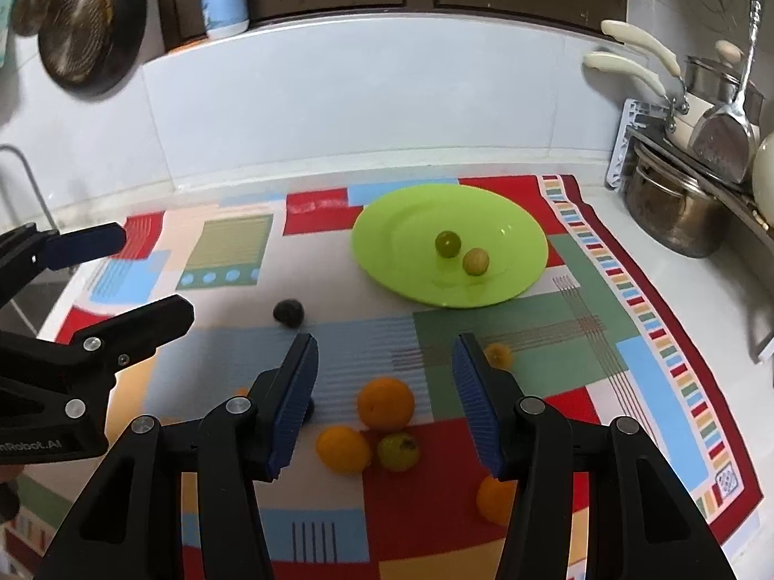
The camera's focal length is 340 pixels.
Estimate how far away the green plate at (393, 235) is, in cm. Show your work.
Actual size ≈ 21.5 cm
Edges: (352, 246), (547, 246)
Apparent size = 547 − 352 = 195 px
Depth = focal length × actual size ÷ apparent size = 340 × 21.5 ÷ 195 = 37.5 cm
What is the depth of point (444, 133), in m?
0.448
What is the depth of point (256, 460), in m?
0.062
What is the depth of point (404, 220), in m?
0.416
